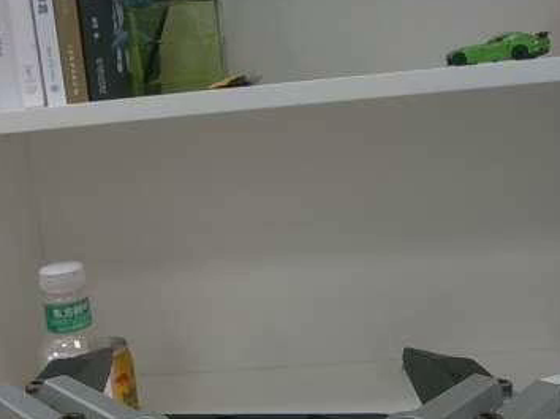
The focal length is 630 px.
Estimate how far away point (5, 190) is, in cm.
68.0
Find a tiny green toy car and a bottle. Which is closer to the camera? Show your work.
Tiny green toy car: at (507, 46), depth ≈ 51.2 cm
Bottle: at (177, 46), depth ≈ 60.0 cm
Comparison: 51.2 < 60.0
Closer: tiny green toy car
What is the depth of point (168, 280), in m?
0.776
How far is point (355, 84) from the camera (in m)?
0.484
